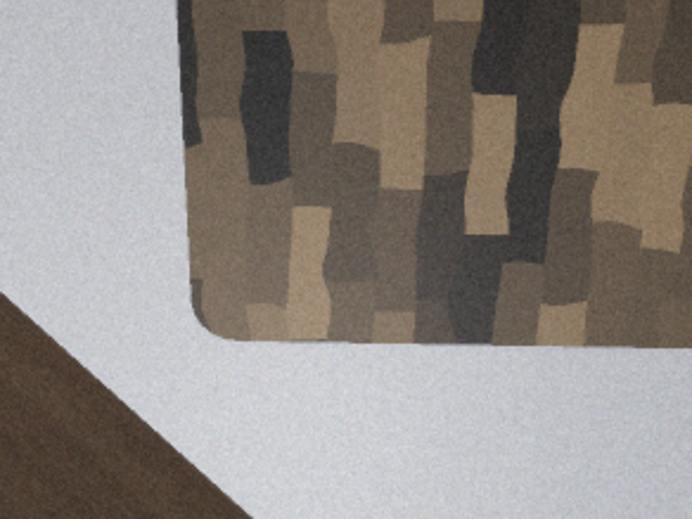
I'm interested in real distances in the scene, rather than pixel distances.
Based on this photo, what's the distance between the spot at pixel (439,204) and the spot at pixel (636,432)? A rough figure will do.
9cm

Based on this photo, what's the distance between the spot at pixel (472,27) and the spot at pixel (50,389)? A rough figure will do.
106cm

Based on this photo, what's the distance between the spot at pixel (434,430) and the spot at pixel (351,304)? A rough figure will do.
5cm

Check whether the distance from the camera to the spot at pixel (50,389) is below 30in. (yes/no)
No

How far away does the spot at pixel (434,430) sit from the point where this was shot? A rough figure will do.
29cm

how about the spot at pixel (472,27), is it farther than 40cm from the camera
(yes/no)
No

